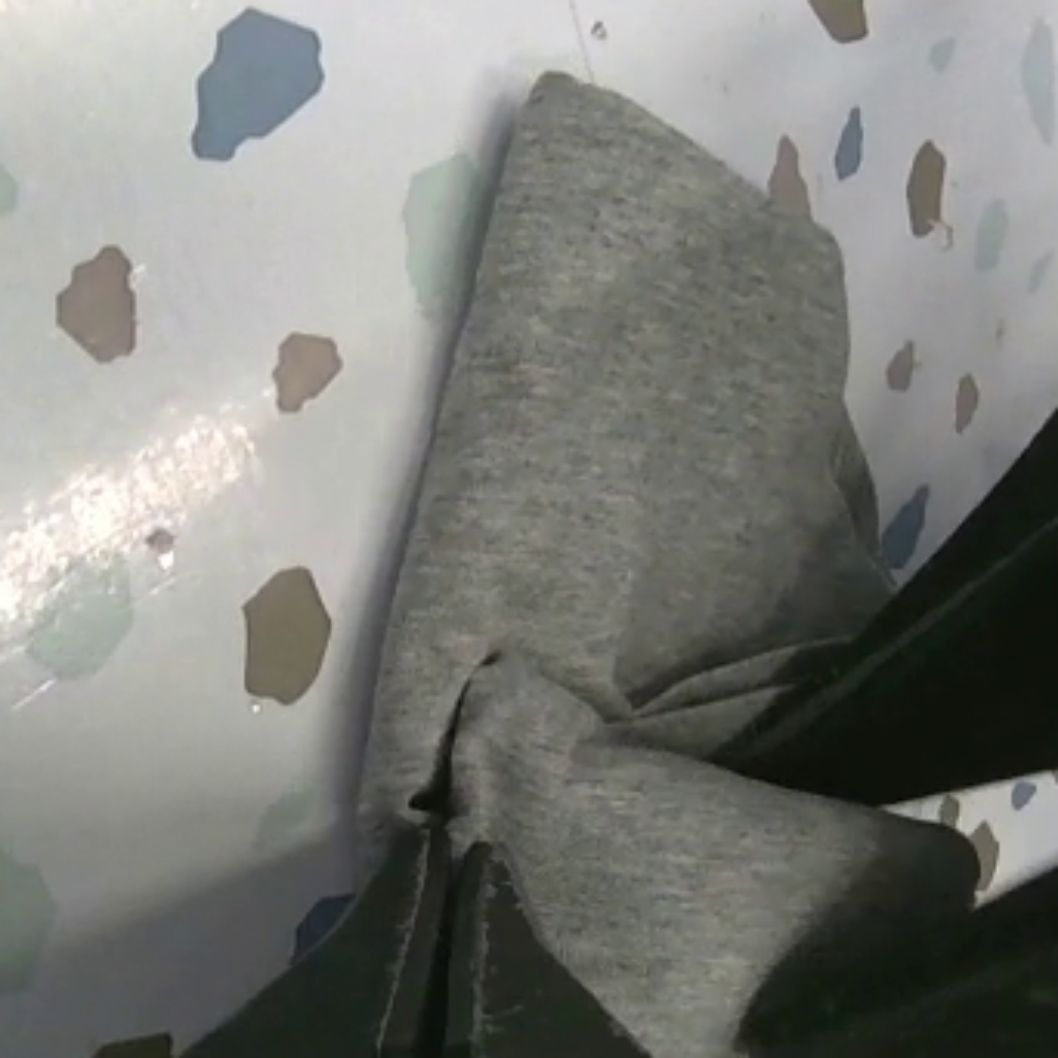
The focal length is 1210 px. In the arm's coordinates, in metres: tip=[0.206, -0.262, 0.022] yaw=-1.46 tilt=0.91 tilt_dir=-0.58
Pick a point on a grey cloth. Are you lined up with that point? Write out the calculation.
Grey cloth: at (645, 515)
Going straight down, the gripper lands at: (392, 834)
Gap right in the picture: about 0.036 m
Gap up in the picture: about 0.041 m
Picture right, in the arm's axes = (cos(yaw), sin(yaw)) = (cos(-1.46), sin(-1.46)) = (0.111, -0.994)
Picture up, in the arm's axes = (-sin(yaw), cos(yaw)) = (0.994, 0.111)
Move = gap right * picture right + gap up * picture up = 0.036 * (0.111, -0.994) + 0.041 * (0.994, 0.111) = (0.045, -0.031) m
Goal = tip + move = (0.206, -0.262) + (0.045, -0.031) = (0.251, -0.293) m
Length of the move = sqrt(0.045^2 + (-0.031)^2) = 0.055 m
Lined up (within 0.02 m)? 0.055 >= 0.02, so no
